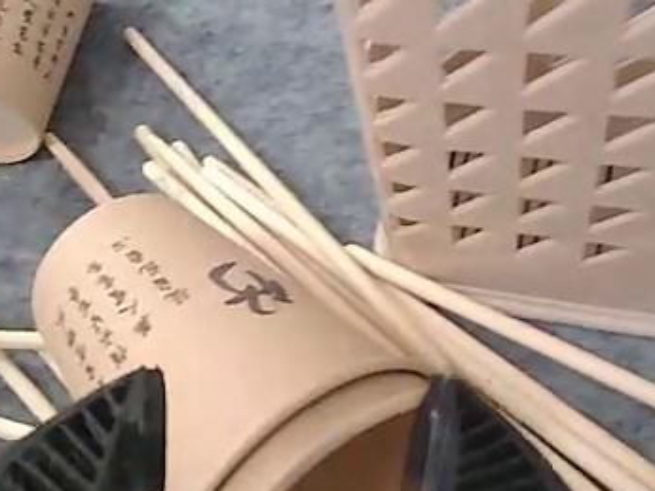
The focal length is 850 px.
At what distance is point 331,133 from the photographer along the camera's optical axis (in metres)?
0.290

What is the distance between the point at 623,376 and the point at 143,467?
0.144 metres

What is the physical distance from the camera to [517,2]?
0.152 metres

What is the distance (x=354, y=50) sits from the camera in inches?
6.83

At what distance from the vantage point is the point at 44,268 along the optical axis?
21.0cm

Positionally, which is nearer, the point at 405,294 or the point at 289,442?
the point at 289,442

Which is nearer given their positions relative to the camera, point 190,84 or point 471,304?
point 471,304

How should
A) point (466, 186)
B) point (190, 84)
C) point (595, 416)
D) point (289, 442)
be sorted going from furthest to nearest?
1. point (190, 84)
2. point (595, 416)
3. point (466, 186)
4. point (289, 442)

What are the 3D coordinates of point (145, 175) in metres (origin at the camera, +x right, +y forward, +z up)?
(-0.063, 0.291, 0.024)

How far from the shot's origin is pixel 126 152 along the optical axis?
0.984 ft

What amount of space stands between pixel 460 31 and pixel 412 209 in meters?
0.064

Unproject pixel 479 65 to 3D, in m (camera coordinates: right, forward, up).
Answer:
(0.028, 0.167, 0.034)

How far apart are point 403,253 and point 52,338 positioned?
0.320 ft

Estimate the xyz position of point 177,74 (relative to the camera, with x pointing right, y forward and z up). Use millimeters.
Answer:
(-55, 310, 63)

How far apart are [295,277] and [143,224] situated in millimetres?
61

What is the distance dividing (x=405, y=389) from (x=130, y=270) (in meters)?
0.070

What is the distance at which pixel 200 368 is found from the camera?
16.6cm

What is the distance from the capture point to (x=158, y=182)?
0.283 metres

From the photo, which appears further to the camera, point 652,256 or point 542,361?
point 542,361

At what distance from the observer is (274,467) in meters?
0.150

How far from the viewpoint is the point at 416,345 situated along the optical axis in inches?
9.13

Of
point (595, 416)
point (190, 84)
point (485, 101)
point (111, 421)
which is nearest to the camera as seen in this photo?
point (111, 421)

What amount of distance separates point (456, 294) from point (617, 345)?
0.043 m
